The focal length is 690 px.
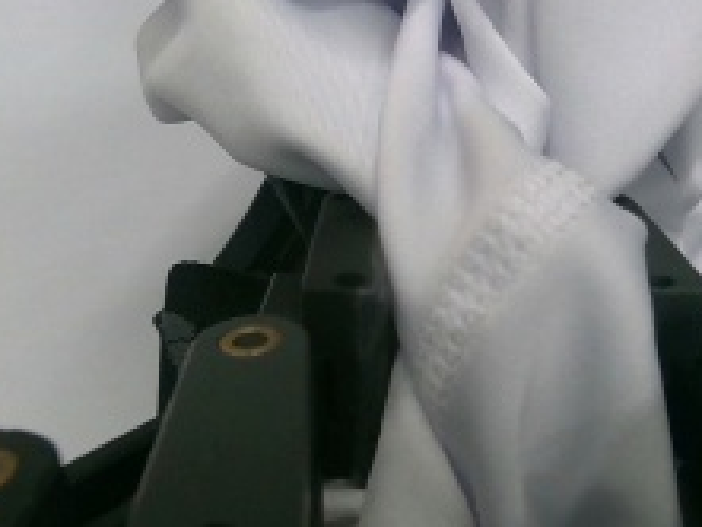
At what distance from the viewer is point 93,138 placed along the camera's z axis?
0.702 ft

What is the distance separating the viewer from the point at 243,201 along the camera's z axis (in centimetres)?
20.4

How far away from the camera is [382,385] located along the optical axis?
0.086 metres

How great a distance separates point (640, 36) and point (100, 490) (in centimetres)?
8.6

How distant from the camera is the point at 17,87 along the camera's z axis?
8.76 inches

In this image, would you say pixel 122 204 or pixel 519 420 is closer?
pixel 519 420

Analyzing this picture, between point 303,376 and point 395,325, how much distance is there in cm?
1.7

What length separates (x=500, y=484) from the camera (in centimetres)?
7.1

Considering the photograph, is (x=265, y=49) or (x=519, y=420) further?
(x=265, y=49)

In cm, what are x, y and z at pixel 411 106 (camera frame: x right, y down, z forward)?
(0.8, -2.1, 9.3)

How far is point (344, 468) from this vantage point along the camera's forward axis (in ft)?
0.282

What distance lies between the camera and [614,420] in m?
0.071

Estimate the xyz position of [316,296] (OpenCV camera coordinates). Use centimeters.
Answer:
(-0.4, 0.4, 8.4)

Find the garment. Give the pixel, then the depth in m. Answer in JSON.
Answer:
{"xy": [516, 385], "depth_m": 0.072}

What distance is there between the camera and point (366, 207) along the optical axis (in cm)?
9.7

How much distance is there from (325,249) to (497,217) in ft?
0.082

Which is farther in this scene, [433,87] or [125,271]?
[125,271]
